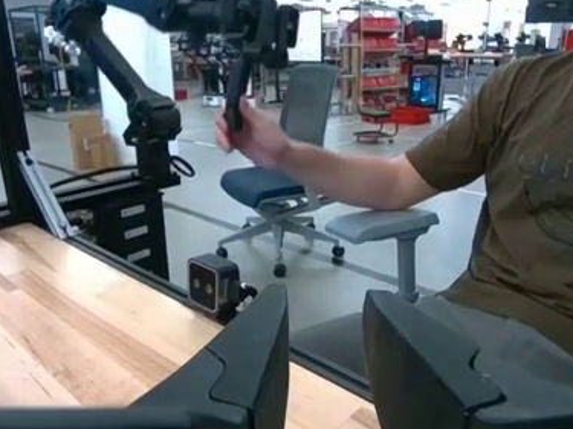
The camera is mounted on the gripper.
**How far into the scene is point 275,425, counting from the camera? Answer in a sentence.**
In camera coordinates, point 275,425 has a depth of 8.3 cm.

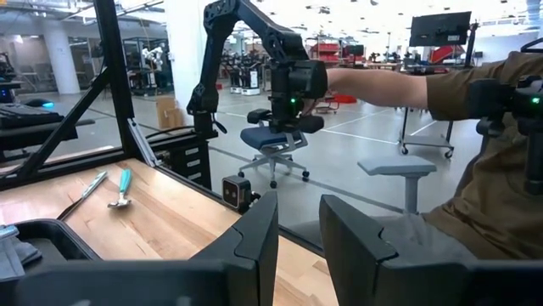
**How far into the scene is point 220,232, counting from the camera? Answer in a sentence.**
In camera coordinates, point 220,232 has a depth of 41.2 cm.

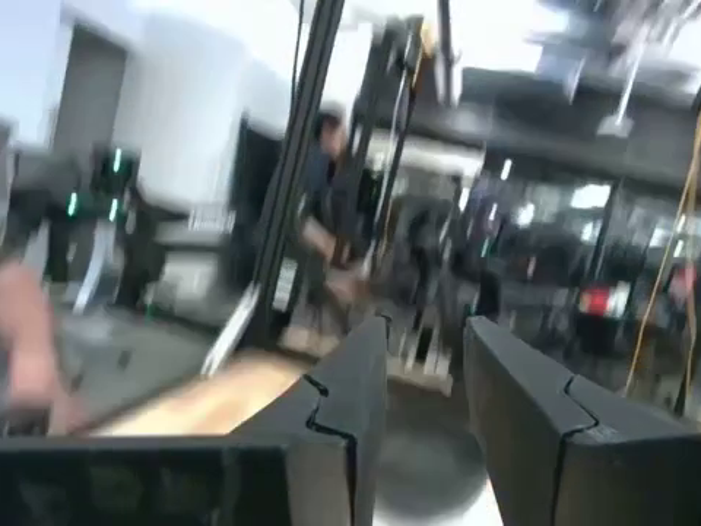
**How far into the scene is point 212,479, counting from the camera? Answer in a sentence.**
In camera coordinates, point 212,479 has a depth of 3.5 cm.

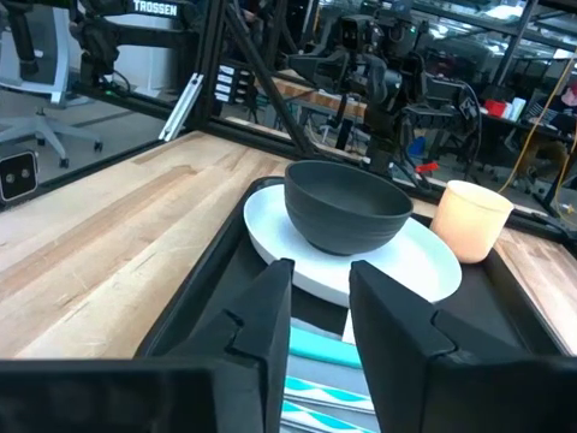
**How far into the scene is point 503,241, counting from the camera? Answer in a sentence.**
In camera coordinates, point 503,241 has a depth of 63.2 cm.

